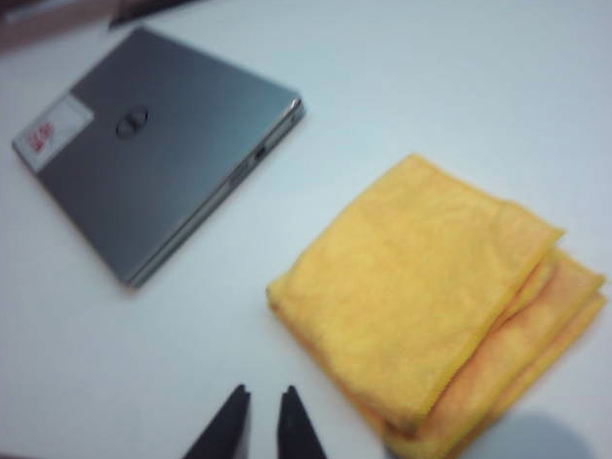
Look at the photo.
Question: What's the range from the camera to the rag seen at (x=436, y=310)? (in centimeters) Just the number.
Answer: 25.8

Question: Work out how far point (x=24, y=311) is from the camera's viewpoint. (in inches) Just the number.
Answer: 16.6

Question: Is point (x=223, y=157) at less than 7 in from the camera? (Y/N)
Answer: N.

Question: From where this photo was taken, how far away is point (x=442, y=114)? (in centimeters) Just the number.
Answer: 35.4

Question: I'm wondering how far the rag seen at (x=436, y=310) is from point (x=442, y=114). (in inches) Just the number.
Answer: 6.7

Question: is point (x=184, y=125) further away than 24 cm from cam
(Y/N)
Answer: Y.

